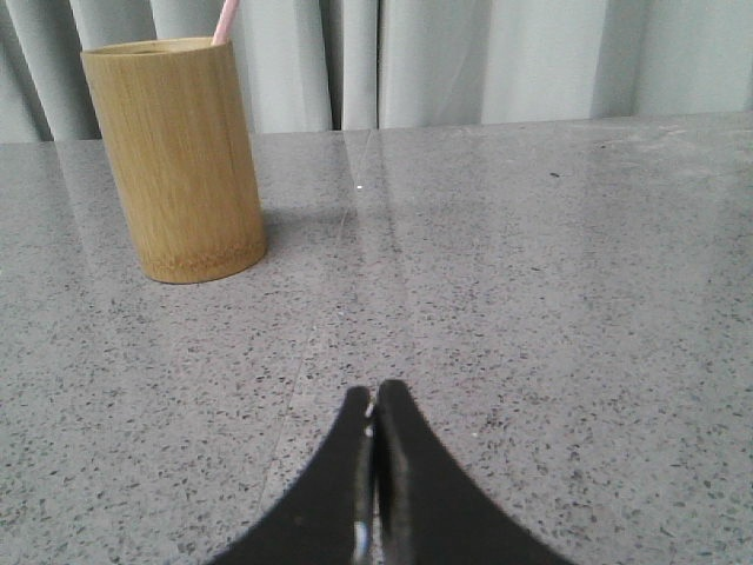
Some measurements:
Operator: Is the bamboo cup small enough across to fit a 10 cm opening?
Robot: yep
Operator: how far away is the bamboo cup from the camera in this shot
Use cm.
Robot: 31 cm
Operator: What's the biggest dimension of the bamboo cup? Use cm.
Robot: 15 cm
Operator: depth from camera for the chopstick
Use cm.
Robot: 31 cm
